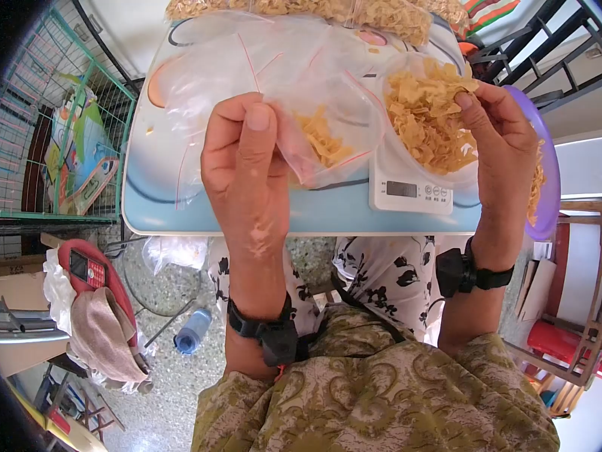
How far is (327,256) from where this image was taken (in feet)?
2.685

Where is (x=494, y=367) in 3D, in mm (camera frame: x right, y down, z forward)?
(214, 163, 155)

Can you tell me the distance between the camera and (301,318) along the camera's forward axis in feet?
1.074

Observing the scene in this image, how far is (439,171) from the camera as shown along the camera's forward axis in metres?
0.232

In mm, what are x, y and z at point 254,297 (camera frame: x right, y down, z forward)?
(-44, 66, 206)

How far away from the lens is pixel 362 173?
0.280 metres

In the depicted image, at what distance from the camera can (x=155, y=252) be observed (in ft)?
1.801

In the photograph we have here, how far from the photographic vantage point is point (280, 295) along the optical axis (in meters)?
0.232

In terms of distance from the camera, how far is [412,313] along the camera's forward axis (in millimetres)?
377

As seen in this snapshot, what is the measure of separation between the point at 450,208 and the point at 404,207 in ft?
0.279

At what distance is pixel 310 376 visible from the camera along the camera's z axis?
8.30 inches

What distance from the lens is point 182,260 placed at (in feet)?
2.105

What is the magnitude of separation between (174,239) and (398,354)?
0.605m

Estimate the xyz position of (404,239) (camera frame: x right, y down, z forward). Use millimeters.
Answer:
(174, 23, 363)

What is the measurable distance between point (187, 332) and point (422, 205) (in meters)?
0.664
